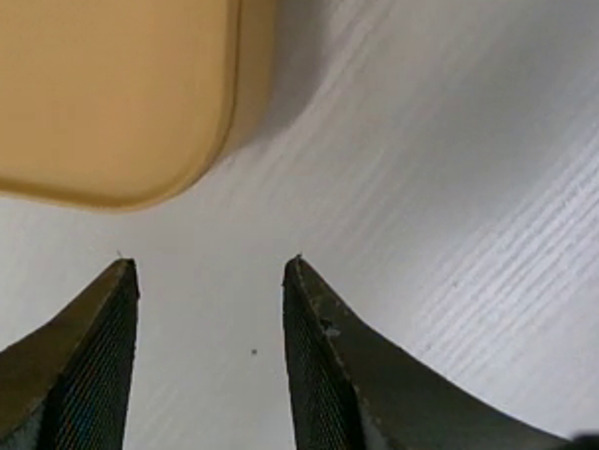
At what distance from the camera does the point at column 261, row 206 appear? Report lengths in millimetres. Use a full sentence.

The point at column 261, row 206 appears at a camera distance of 256 mm.

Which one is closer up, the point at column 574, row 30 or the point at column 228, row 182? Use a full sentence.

Out of the point at column 574, row 30 and the point at column 228, row 182, closest to the camera is the point at column 574, row 30.

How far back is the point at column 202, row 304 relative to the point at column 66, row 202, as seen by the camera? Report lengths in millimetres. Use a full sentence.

Behind the point at column 66, row 202, at a greater camera distance, sits the point at column 202, row 304, by 53 mm.

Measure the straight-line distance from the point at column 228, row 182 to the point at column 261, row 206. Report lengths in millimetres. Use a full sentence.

A straight line from the point at column 228, row 182 to the point at column 261, row 206 would be 14 mm long.

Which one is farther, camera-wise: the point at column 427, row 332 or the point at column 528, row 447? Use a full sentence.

Given the point at column 427, row 332 and the point at column 528, row 447, the farther one from the lens is the point at column 427, row 332.

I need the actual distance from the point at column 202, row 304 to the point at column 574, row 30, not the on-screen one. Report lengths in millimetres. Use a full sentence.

The point at column 202, row 304 and the point at column 574, row 30 sit about 148 mm from each other.

